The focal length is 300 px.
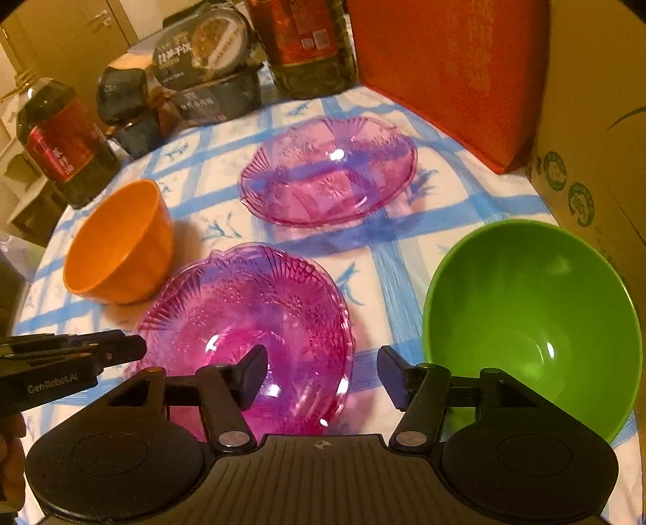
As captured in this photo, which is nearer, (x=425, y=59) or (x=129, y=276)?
(x=129, y=276)

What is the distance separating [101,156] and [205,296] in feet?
1.620

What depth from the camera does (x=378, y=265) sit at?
0.254 meters

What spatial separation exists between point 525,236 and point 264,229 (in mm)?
240

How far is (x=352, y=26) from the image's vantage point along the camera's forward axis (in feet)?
1.167

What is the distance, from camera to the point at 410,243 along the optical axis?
0.258 metres

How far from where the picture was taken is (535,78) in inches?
7.08

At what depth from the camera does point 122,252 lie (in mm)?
318

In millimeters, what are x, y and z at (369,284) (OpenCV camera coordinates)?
(39, 4, 246)

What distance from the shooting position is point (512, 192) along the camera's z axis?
0.266m

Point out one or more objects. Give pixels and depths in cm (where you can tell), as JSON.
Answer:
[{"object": "red box", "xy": [448, 73], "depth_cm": 26.0}, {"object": "cardboard carton", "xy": [593, 120]}, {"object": "green bowl", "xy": [528, 323], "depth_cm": 18.1}, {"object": "orange bowl", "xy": [121, 246], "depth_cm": 31.6}]

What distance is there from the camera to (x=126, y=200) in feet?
0.982

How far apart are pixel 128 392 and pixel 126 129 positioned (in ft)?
1.871

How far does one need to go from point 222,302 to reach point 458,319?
18.3 centimetres

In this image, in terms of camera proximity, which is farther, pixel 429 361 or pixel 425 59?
pixel 425 59

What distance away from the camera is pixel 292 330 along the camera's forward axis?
0.223 m

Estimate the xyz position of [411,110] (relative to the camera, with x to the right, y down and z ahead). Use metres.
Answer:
(0.130, -0.245, 0.374)

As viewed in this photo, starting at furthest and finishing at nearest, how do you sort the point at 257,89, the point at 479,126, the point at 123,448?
the point at 257,89 > the point at 479,126 > the point at 123,448
